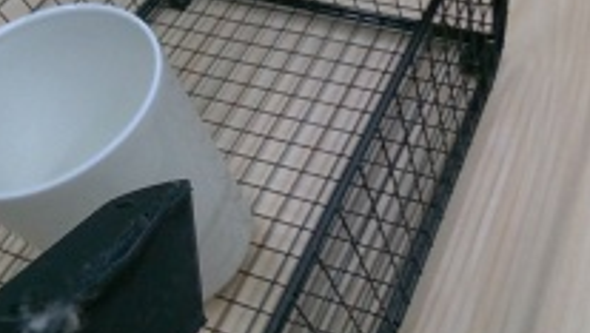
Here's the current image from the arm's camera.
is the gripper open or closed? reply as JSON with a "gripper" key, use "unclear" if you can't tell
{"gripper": "unclear"}

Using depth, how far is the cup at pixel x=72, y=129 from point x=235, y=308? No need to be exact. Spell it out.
nine centimetres

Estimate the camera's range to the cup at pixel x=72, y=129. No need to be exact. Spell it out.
twenty-five centimetres

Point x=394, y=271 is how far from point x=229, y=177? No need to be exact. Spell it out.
seven centimetres

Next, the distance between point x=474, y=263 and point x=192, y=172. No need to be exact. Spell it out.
twelve centimetres

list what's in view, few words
white cup, black wire basket, dark gripper part, wooden surface

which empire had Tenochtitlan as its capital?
Tenochtitlan was the capital of the Aztec Empire.

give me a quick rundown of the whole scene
A translucent white cup sits tilted in the view inside a black wire mesh basket on a light wood-grain surface. A dark piece that looks like part of the gripper pokes in at the lower left, in front of the cup. The image is a bit blurry.

